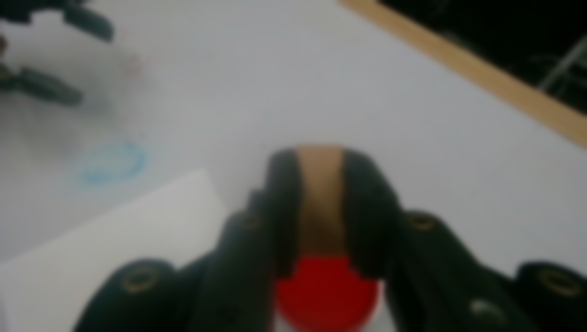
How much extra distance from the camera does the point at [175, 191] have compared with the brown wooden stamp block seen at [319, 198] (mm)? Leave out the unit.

152

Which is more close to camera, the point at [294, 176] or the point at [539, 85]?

point at [294, 176]

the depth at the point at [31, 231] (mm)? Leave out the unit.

221

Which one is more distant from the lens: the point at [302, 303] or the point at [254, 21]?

point at [254, 21]

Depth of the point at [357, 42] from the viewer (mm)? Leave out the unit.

408

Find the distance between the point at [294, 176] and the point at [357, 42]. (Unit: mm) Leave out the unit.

373

